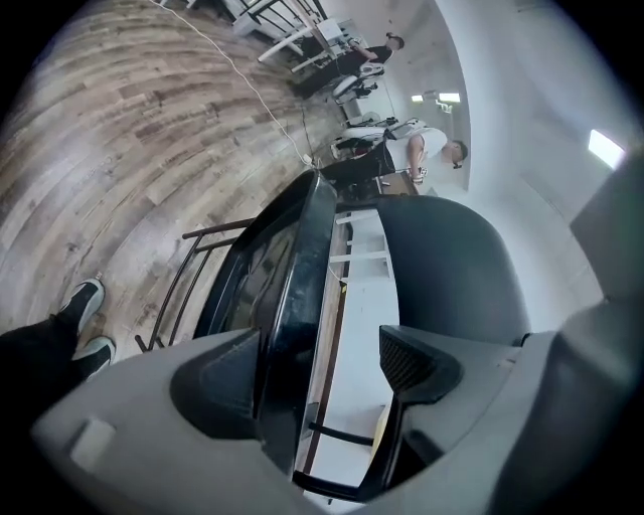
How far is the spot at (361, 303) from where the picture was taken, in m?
Approximately 1.89 m.
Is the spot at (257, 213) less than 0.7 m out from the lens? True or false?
False.
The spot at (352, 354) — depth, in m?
Approximately 1.55 m.
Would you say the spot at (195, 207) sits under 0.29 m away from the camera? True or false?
False.
